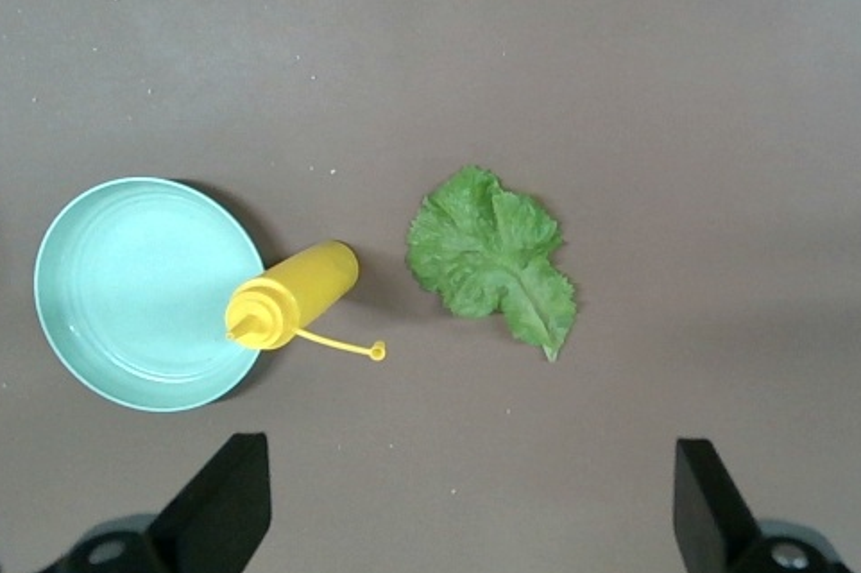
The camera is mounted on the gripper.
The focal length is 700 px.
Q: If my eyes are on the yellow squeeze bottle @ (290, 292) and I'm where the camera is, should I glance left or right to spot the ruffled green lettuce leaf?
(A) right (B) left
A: A
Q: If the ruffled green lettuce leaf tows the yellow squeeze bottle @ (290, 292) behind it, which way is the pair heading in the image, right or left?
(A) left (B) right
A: B
